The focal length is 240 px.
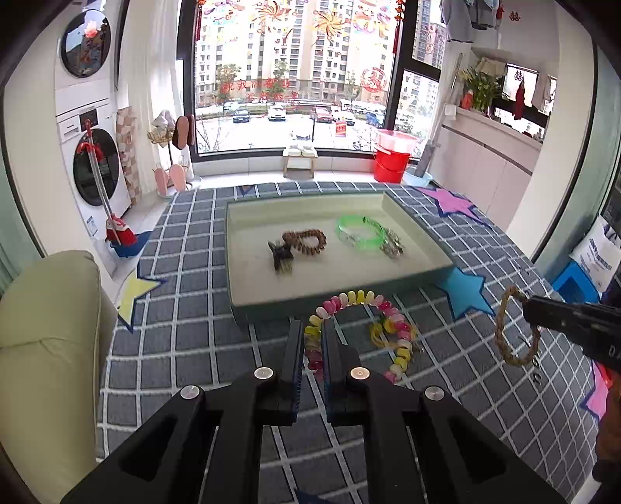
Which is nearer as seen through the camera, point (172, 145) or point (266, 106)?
point (172, 145)

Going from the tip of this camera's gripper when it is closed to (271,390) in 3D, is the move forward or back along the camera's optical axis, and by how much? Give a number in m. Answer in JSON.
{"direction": "back", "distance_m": 0.056}

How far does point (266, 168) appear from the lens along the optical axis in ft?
6.29

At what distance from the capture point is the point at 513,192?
115.2 cm

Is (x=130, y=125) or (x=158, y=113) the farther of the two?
(x=158, y=113)

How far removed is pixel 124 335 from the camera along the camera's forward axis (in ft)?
0.66

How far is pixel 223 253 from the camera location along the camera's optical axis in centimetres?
31.3

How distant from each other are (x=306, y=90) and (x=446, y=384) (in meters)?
2.10

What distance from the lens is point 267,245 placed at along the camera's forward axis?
1.075 ft

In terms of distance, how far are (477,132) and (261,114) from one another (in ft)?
5.83

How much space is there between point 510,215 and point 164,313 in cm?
185.6

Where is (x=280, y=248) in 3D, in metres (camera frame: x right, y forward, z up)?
(-0.042, 0.298, 0.021)

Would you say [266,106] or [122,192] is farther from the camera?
[266,106]

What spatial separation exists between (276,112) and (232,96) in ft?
1.31

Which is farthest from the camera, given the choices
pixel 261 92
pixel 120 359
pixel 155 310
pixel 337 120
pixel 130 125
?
pixel 337 120

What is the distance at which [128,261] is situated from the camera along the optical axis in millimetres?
1024

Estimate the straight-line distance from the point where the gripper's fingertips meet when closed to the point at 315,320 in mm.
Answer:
5

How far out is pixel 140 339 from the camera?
20.1 cm

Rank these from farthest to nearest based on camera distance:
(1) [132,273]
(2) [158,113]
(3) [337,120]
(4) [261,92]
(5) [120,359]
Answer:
(3) [337,120] > (4) [261,92] > (2) [158,113] > (1) [132,273] > (5) [120,359]

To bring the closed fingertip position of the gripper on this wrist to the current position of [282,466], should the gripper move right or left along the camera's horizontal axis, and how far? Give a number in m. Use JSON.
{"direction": "left", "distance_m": 0.024}

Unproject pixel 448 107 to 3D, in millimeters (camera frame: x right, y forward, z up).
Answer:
(1201, 1526, 1402)

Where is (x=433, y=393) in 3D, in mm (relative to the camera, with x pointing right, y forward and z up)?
(40, 64, -42)

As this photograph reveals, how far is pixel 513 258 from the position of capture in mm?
376

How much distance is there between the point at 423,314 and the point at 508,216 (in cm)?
160.8

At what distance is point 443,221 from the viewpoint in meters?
0.43

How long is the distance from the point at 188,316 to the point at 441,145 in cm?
235.4

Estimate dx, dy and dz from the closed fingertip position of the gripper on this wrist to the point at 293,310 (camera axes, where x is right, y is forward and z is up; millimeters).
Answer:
(-19, 106, -10)
